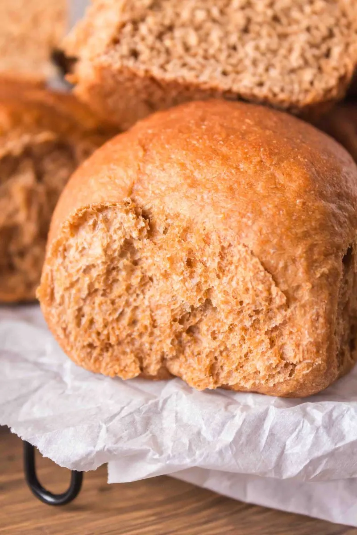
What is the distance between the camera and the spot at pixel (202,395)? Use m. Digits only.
0.226
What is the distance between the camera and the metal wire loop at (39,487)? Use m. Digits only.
0.223
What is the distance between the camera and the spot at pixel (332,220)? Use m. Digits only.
0.213
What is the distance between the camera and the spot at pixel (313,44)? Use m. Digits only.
0.253
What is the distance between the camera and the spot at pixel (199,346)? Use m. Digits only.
0.225
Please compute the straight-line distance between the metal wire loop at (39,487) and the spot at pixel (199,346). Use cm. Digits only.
5.5
